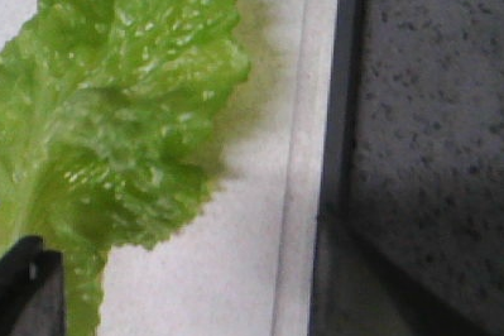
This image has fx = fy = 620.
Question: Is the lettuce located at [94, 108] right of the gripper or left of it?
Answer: Left.

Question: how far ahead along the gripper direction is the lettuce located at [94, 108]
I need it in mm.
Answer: 82 millimeters.

